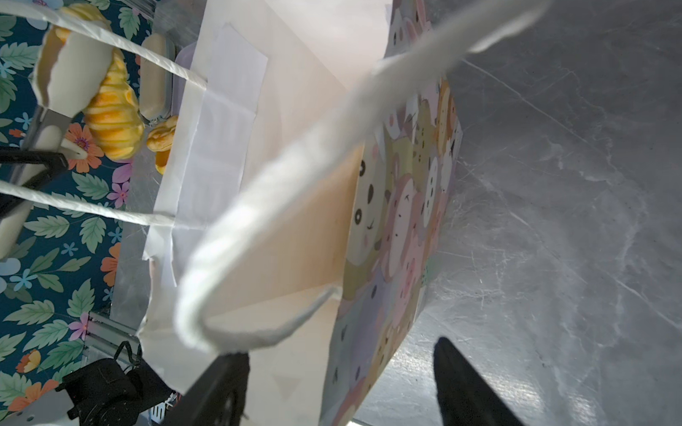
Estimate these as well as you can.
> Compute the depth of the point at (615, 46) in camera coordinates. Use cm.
28.2
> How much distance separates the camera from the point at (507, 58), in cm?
32.4
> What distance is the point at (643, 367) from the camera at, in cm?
26.5
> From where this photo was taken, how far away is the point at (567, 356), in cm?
28.9
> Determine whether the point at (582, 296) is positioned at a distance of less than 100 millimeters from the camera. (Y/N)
N
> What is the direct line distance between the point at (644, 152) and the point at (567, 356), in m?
0.197
